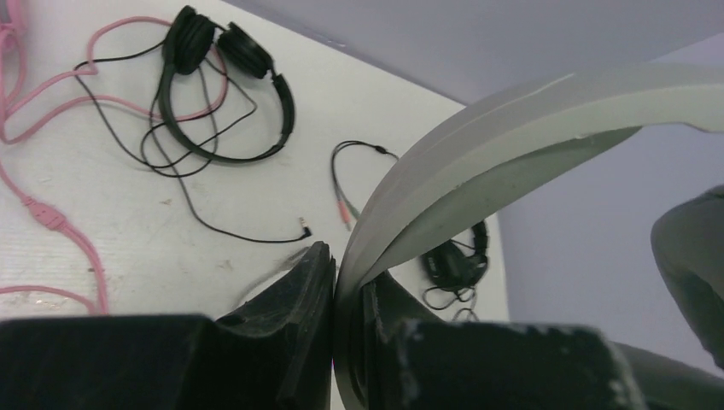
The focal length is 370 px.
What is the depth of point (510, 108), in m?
0.08
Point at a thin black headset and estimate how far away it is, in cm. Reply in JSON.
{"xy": [189, 38], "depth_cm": 38.0}
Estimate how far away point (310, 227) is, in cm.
50.5
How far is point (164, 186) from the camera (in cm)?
39.9
